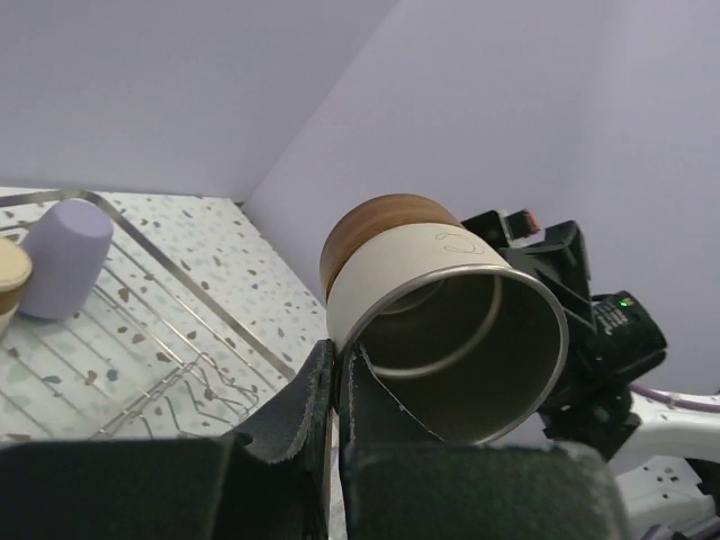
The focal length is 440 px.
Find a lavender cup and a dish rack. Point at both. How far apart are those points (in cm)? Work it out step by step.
Lavender cup: pixel (69, 242), depth ≈ 40.1 cm
Dish rack: pixel (153, 362), depth ≈ 52.2 cm
Offset in the image plane ≈ 13.7 cm
Depth offset = 52.2 − 40.1 = 12.1 cm
Straight-line distance = √(offset in the image plane² + depth offset²) = √(13.7² + 12.1²) = 18.3 cm
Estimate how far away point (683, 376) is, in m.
0.724
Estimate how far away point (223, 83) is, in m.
0.697
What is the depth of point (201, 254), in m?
0.746
